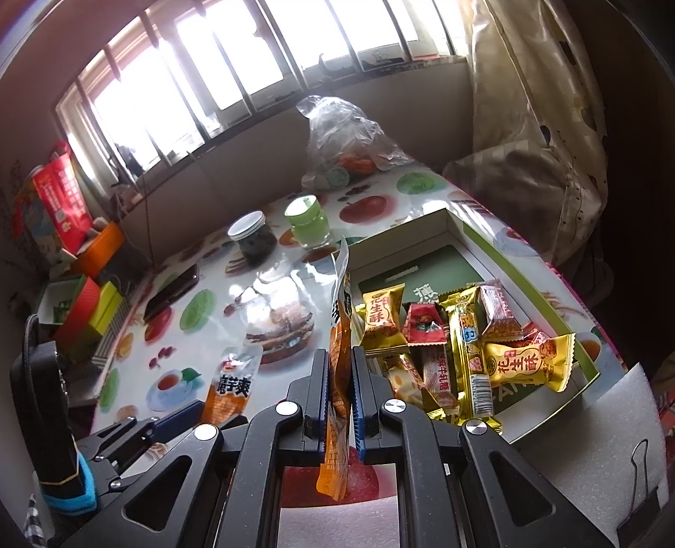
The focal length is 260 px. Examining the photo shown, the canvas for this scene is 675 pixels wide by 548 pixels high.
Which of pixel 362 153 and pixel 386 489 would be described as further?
pixel 362 153

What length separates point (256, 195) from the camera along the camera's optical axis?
63.9 cm

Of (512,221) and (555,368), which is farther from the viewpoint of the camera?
(512,221)

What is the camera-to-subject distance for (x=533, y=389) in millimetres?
141

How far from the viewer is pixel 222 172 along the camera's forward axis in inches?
23.53

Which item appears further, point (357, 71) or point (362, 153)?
point (357, 71)

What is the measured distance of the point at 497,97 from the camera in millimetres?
459

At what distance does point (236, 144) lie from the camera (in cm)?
56.8

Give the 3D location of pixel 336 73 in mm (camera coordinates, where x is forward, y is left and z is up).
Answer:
(520, 3, 504)

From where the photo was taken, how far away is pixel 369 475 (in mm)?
148

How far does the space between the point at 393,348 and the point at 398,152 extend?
1.385ft

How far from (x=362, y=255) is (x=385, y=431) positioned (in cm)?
24.1

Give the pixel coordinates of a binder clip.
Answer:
(640, 488)

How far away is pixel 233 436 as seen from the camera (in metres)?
0.07

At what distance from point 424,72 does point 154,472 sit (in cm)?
77.6

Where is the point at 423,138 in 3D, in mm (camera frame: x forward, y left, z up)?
(595, -223, 353)

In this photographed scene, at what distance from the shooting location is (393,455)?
64mm

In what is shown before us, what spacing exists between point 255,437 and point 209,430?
0.02m

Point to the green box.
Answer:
(589, 364)
